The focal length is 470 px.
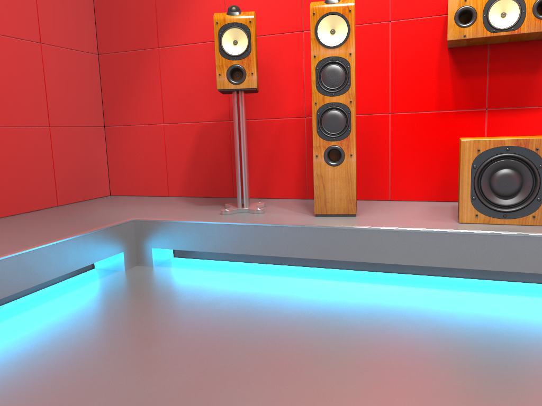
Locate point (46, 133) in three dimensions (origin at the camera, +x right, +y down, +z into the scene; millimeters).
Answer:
(-1380, -429, 2891)

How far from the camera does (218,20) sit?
7.63ft

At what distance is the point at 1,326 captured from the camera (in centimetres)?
172

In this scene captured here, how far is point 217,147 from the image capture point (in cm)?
307

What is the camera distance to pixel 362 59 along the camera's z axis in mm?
2664

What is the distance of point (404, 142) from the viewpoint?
265cm

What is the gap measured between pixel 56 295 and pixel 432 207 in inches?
73.4

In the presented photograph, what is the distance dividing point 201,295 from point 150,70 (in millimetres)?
1824

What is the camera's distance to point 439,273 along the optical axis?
212 centimetres

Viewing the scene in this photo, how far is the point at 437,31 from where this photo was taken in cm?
251

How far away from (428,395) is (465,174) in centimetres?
110

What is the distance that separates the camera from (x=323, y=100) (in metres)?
2.22

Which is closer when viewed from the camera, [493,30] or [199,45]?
[493,30]

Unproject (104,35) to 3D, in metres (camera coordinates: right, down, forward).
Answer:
(-1.16, -1.17, 3.25)

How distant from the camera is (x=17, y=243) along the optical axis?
76.3 inches

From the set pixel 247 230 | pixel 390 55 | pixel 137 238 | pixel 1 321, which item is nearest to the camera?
pixel 1 321

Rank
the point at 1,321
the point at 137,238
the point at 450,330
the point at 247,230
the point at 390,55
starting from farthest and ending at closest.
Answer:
the point at 390,55 > the point at 137,238 > the point at 247,230 > the point at 1,321 > the point at 450,330

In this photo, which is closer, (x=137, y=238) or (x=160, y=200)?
(x=137, y=238)

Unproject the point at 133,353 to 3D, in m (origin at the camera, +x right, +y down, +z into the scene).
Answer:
(-0.43, 0.47, 1.47)

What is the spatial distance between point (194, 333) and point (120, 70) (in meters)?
2.28

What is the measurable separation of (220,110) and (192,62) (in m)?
0.36

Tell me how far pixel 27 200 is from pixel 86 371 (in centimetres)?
175

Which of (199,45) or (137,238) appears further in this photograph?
(199,45)
